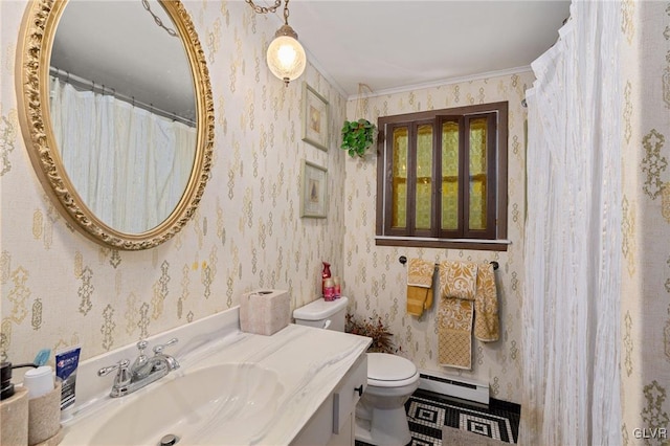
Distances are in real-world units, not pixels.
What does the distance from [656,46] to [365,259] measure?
2.15 meters

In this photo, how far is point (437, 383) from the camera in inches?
89.2

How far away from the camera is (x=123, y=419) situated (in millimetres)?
760

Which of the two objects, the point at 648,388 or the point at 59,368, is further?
the point at 59,368

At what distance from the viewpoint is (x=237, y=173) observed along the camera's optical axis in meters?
1.36

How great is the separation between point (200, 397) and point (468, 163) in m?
2.20

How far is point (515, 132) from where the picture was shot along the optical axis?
2.15 metres

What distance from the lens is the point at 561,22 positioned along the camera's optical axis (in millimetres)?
1639

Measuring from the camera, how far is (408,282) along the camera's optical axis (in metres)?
2.31

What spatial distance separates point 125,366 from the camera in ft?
2.77

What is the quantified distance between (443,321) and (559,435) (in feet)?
3.55

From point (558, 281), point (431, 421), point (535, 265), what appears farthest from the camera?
point (431, 421)

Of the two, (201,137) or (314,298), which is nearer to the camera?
(201,137)

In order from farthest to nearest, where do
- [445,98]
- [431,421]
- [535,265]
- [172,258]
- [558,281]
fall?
1. [445,98]
2. [431,421]
3. [535,265]
4. [558,281]
5. [172,258]

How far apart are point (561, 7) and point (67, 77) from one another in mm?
2100

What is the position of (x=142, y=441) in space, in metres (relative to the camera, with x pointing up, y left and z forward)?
(-0.57, 0.51, 0.79)

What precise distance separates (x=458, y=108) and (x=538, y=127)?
0.85m

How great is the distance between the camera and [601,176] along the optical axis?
2.93 feet

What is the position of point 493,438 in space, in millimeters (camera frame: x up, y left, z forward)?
(-1310, -966, 1834)

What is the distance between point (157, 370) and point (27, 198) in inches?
22.5

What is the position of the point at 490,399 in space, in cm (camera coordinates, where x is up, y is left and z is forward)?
(-127, -112, 216)

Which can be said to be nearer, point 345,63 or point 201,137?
point 201,137

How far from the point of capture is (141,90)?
95cm
